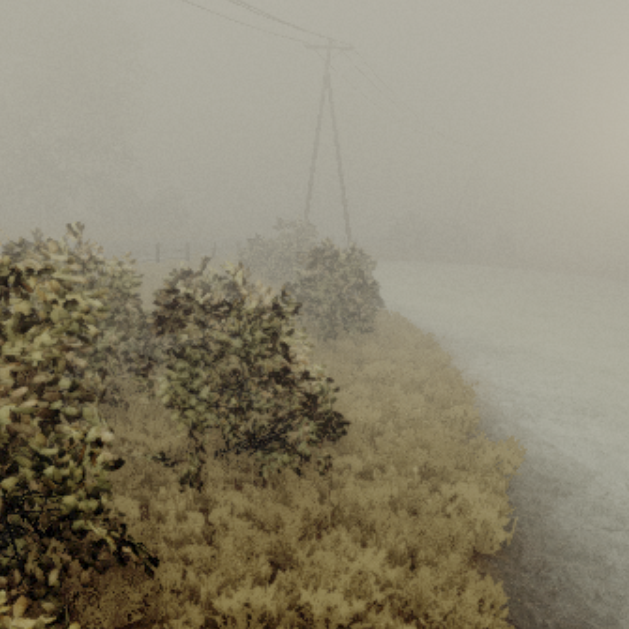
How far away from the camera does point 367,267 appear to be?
74.3 ft

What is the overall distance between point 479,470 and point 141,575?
556 cm

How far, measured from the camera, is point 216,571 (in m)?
5.95

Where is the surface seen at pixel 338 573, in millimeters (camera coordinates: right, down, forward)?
(254, 2682, 5924)

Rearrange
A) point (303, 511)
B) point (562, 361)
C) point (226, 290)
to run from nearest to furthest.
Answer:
1. point (303, 511)
2. point (226, 290)
3. point (562, 361)

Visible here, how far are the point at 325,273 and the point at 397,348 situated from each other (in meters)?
3.03

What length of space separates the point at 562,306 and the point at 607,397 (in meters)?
19.6

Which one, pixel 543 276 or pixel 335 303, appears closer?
pixel 335 303

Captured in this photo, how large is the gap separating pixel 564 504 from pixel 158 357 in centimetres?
828

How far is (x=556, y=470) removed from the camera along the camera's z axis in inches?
422

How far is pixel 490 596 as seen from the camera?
6.22 m

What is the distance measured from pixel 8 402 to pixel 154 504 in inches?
131

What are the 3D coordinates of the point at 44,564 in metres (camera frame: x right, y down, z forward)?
(-2.36, 2.20, 5.07)

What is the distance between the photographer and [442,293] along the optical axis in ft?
113

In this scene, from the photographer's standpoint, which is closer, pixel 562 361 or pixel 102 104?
pixel 562 361

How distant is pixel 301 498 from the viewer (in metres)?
7.47

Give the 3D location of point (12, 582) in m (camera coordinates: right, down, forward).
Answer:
(-2.50, 2.23, 4.77)

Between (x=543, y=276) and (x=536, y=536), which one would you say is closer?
(x=536, y=536)

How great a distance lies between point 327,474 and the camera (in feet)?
30.2

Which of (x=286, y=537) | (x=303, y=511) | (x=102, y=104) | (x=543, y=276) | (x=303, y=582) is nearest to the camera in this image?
(x=303, y=582)

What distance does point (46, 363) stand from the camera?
17.4ft

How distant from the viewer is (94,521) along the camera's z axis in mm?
5075

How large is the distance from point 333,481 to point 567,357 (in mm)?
14744
